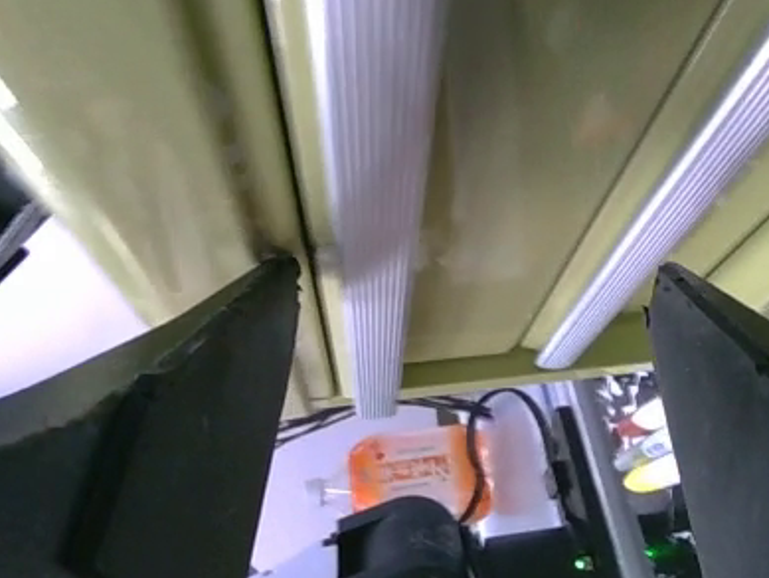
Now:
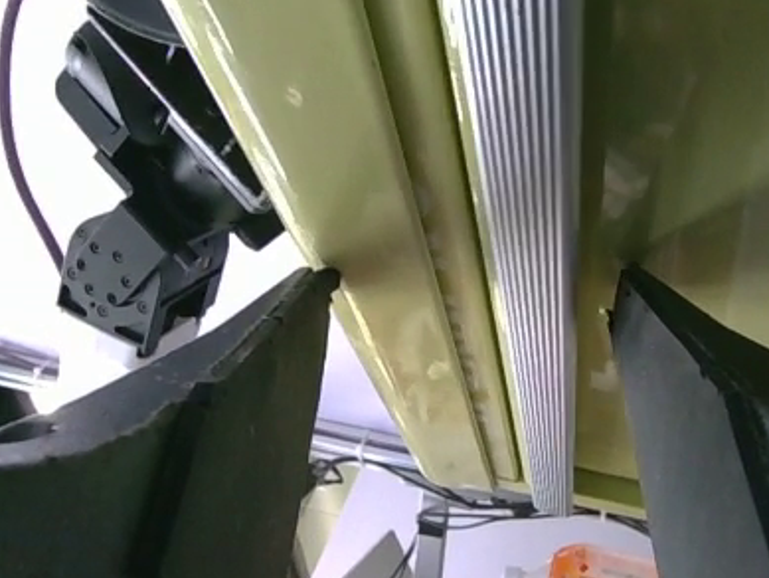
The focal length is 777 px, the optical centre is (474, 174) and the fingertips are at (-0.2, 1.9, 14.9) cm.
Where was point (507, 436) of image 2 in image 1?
[322, 355]
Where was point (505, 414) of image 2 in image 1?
[320, 334]
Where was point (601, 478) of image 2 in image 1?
[417, 367]
